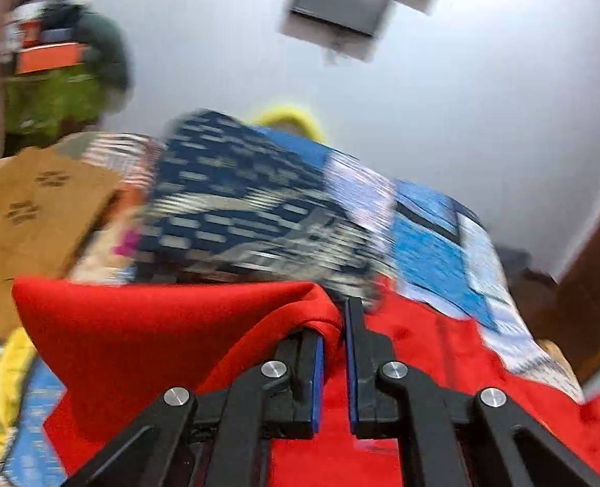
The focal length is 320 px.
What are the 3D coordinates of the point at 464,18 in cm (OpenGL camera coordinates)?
(69.6, 99.1, -99.7)

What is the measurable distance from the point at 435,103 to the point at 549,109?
2.266ft

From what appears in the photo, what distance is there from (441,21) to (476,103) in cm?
43.1

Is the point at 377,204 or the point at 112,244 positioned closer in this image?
the point at 112,244

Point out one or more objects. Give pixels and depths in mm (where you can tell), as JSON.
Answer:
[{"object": "dark patterned garment", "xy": [243, 216], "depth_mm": 245}, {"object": "brown board", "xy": [21, 216]}, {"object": "patchwork bedspread", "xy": [439, 247], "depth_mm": 665}]

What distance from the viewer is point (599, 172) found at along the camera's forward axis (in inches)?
52.30

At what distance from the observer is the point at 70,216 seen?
0.517 metres

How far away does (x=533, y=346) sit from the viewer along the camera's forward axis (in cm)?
48.1

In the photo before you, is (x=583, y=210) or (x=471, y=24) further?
(x=583, y=210)

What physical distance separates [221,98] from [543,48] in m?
1.601

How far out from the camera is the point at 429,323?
400mm

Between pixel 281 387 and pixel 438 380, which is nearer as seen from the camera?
pixel 281 387

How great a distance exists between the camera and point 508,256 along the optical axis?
57.25 inches

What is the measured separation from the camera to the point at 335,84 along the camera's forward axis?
124.5cm

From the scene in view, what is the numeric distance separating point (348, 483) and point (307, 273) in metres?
0.193

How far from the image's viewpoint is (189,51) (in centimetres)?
116.4

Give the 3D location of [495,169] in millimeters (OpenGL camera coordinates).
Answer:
(1021, 386, -1413)

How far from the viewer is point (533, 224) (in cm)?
159.5
